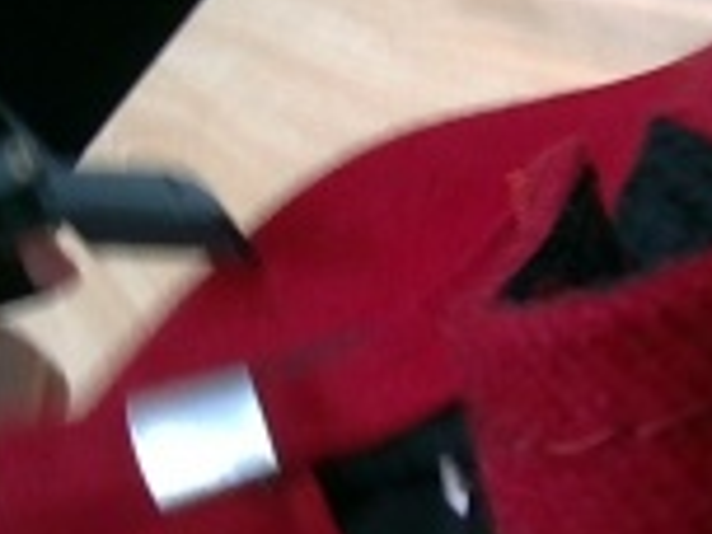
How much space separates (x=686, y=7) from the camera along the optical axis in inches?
12.69

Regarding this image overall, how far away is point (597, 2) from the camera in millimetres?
354

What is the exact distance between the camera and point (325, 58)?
1.514ft

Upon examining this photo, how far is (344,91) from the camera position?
17.20 inches

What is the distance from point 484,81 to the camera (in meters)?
0.375

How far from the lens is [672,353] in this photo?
0.048m

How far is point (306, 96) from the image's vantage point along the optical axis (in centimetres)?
45.5

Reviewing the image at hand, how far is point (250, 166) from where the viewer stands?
457 mm

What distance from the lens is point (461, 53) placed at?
39.4 cm
